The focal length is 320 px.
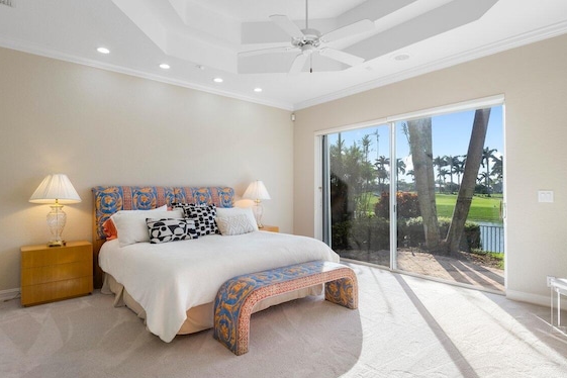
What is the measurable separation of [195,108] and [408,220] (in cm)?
351

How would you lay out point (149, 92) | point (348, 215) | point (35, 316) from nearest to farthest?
point (35, 316) < point (149, 92) < point (348, 215)

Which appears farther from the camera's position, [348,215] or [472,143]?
[348,215]

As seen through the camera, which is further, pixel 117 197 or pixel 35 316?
pixel 117 197

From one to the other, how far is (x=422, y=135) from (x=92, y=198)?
171 inches

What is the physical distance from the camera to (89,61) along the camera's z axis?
148 inches

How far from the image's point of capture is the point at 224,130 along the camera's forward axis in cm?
511

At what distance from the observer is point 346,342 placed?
99.7 inches

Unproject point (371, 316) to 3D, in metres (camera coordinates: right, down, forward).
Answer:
(0.81, 1.19, 3.03)

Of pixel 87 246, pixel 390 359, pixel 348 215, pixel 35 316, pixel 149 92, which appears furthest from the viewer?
pixel 348 215

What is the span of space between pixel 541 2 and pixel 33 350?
4947mm

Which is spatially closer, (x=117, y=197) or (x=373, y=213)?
(x=117, y=197)

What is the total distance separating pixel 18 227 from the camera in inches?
132

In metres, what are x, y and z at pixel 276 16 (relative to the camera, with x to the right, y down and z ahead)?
(-0.05, -1.24, 2.27)

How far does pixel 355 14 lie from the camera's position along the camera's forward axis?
3483 mm

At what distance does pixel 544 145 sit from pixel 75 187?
5114 mm

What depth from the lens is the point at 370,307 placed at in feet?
10.7

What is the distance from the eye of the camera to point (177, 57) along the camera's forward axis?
3757 millimetres

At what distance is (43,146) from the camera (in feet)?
11.4

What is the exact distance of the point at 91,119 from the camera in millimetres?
3806

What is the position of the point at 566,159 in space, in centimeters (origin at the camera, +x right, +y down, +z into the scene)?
(274, -29, 319)

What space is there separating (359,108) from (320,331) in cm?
347

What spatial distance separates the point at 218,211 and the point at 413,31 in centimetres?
310
